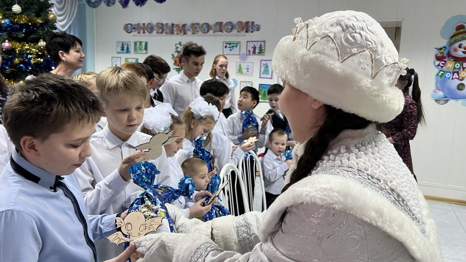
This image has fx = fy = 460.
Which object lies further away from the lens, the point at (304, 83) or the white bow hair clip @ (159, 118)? The white bow hair clip @ (159, 118), I'd say.
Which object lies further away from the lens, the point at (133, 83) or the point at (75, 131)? The point at (133, 83), I'd say.
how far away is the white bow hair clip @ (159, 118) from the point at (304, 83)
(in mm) ~882 millimetres
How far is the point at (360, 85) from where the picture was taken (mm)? Its depth is about 962 millimetres.
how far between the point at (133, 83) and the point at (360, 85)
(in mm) About 774 millimetres.
